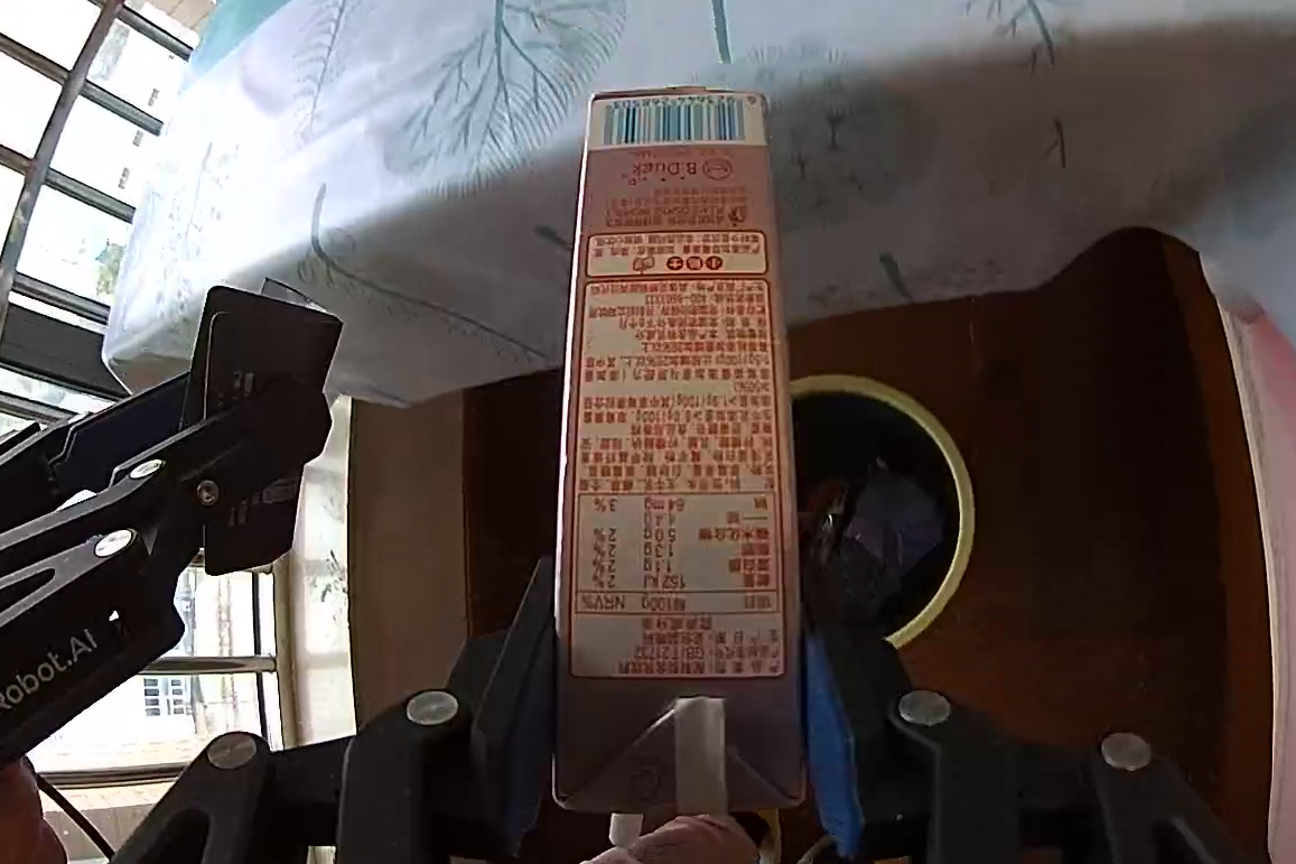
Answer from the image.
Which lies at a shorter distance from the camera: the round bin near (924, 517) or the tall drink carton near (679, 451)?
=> The tall drink carton.
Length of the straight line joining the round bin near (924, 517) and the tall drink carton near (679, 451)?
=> 60.0 cm.
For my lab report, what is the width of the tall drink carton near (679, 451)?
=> 3.7 cm.
